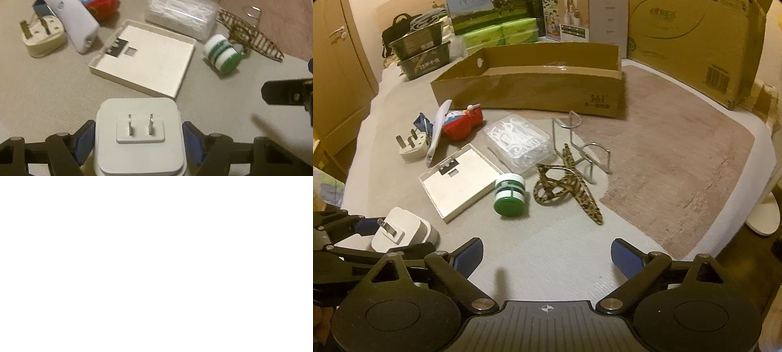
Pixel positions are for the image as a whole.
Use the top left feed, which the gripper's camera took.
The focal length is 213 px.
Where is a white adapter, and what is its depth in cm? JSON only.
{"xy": [139, 144], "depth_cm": 12.2}
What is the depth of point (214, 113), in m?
0.185
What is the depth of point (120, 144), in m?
0.122
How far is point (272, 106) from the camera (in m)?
0.189
